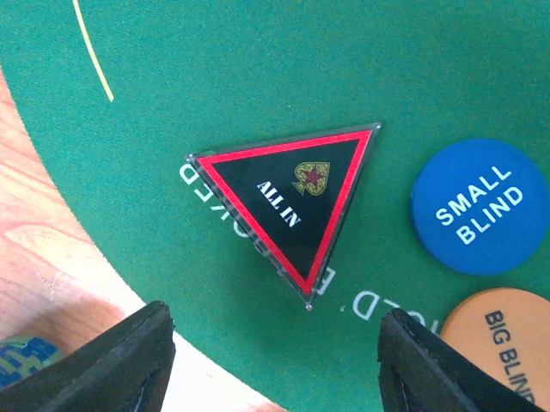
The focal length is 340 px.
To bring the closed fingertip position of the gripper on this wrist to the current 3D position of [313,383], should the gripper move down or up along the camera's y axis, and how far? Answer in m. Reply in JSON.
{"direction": "down", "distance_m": 0.032}

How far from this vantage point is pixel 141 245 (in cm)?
12.7

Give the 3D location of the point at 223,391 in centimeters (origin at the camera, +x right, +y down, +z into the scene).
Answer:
(-2.0, 7.1, 12.6)

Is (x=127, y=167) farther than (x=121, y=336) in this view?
Yes

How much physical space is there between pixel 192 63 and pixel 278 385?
0.126 metres

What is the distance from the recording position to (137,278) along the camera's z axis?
5.00 inches

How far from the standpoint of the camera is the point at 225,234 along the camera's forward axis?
0.413 feet

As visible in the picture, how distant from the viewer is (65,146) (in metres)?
0.130

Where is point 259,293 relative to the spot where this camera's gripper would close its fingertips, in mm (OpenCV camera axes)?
(-7, -1, 29)

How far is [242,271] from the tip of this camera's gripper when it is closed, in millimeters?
34

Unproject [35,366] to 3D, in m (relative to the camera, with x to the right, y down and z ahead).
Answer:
(-0.085, 0.057, 0.117)

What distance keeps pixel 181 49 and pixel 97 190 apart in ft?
0.207

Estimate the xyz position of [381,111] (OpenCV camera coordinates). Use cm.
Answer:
(3.9, -3.5, 12.5)

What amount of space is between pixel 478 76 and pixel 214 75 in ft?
0.324

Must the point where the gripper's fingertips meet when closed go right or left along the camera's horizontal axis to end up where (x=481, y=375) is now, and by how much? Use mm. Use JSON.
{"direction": "right", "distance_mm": 35}

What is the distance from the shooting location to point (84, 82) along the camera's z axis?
0.130 meters

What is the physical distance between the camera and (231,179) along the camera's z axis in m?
0.124

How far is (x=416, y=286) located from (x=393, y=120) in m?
0.062

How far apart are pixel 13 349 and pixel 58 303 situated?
0.019 m

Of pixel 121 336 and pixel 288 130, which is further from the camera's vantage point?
pixel 288 130

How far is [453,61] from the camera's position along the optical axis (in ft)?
0.408

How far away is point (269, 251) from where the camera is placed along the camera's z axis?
0.123m

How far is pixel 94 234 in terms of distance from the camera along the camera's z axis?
12.8 cm

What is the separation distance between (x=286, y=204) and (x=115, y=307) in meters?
0.077

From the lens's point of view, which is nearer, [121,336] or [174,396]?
[121,336]
